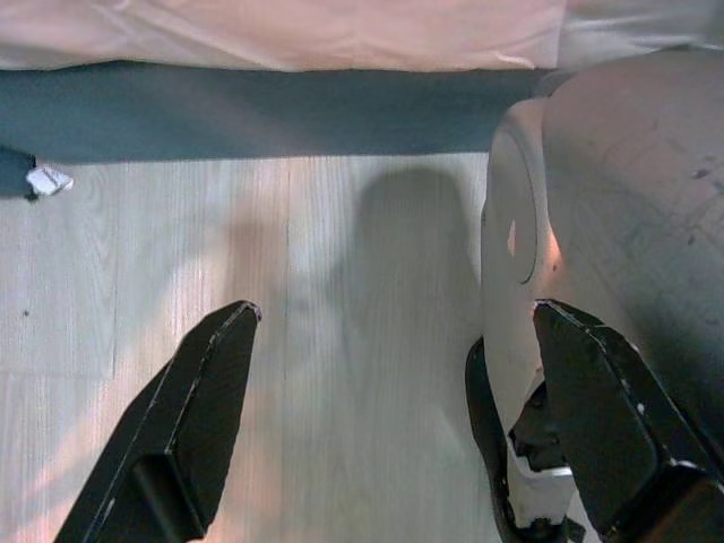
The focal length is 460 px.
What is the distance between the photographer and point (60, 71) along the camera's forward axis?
27.1 centimetres

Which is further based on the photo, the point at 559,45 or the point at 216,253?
the point at 216,253

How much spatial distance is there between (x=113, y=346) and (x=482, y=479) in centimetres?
40.9

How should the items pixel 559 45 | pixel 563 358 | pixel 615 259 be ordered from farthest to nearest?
pixel 559 45 > pixel 615 259 > pixel 563 358

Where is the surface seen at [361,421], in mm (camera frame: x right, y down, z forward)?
(-4, 155, 467)

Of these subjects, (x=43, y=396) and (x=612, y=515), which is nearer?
(x=612, y=515)

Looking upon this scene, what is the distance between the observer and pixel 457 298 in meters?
0.460

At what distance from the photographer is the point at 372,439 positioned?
464mm

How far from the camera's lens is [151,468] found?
6.7 cm

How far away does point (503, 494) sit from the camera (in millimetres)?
399

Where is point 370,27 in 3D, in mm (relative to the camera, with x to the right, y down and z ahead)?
(2, -107, 204)

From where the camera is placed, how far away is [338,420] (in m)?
0.469

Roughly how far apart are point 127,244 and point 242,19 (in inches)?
14.60

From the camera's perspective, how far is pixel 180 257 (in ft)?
1.615

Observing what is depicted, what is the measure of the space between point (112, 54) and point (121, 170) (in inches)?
11.78

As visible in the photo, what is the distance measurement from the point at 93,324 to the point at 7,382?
0.122 m

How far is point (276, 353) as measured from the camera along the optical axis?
1.576ft

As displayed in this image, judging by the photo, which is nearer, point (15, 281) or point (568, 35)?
point (568, 35)

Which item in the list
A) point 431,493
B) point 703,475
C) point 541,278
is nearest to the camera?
point 703,475

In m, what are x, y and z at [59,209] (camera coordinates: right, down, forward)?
(-0.341, -0.066, 0.509)

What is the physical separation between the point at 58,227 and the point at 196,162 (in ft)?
0.573

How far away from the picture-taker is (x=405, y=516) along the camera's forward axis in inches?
18.02

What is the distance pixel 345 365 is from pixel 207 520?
39.8cm
